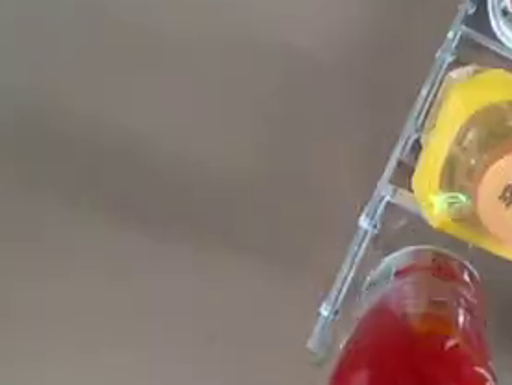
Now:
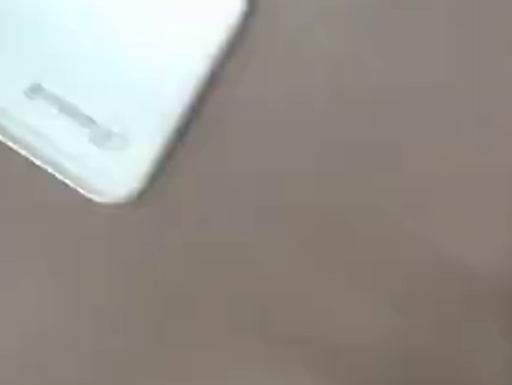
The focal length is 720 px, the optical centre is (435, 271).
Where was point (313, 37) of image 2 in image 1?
out of view
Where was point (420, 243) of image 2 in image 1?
[229, 27]
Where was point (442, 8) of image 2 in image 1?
out of view
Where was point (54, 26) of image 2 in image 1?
out of view
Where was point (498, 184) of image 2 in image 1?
out of view
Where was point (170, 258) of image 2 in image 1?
out of view
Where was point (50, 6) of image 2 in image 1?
out of view
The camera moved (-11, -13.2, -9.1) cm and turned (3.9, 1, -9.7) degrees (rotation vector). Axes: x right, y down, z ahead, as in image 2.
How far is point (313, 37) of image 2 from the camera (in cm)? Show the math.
In image 1: out of view, so can't triangulate
Depth by eye ~ 55.4 cm
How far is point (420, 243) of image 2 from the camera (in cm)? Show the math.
In image 1: (229, 27)
Lens distortion: small
Without the rotation = (229, 27) rotated by (-3.9, -1, 9.7) degrees = (259, 48)
Shift in y = 48 - 243 = -195 px
Pixels from centre = 48 - 271 = -223 px
Depth = (focal length * move down - pixels from centre * move ahead) / shift = (720 * (-13.2) - (-223) * (-9.1)) / (-195) = (-9504 - 2029.3) / (-195) = -11533.3 / (-195) = 59.1 cm
